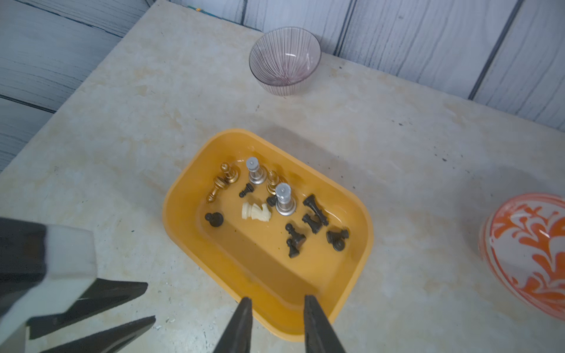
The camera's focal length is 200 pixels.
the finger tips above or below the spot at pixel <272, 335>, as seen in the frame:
above
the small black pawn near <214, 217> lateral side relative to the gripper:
left
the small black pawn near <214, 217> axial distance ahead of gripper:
0.179 m
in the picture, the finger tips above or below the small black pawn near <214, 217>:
below
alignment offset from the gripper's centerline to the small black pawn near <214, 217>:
left by 0.097 m, then down by 0.083 m
